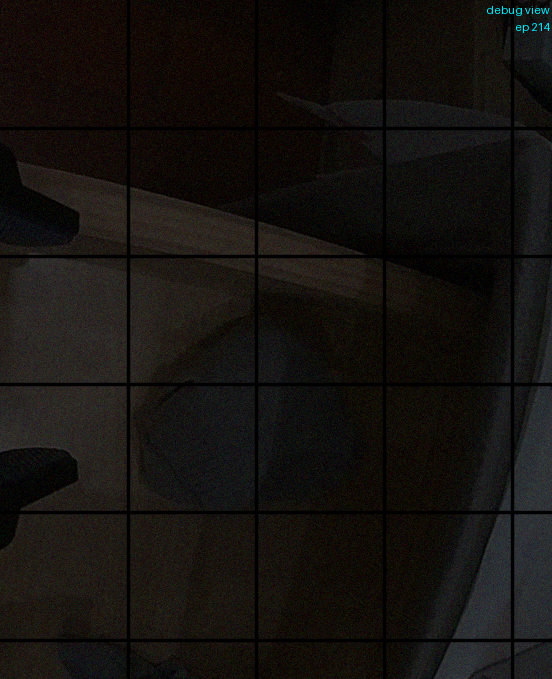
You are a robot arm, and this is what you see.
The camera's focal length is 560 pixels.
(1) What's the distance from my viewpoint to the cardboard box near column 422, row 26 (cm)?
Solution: 45.5 cm
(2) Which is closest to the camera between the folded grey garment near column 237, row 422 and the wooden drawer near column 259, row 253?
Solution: the wooden drawer
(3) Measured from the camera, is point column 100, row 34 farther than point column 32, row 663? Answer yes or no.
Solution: yes
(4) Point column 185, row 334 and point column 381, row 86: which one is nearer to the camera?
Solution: point column 185, row 334
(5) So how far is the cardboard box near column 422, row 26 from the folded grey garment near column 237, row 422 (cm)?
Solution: 44.1 cm
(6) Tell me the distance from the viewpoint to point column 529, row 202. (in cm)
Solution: 12.2 cm
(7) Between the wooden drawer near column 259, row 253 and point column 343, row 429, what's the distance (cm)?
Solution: 9.8 cm
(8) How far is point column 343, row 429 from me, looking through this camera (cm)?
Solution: 22.7 cm
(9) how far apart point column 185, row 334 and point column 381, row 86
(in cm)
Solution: 40.7 cm
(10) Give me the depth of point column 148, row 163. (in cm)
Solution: 52.1 cm
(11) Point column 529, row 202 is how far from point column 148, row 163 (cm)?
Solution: 46.2 cm
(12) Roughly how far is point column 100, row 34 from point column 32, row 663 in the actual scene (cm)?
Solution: 53.5 cm
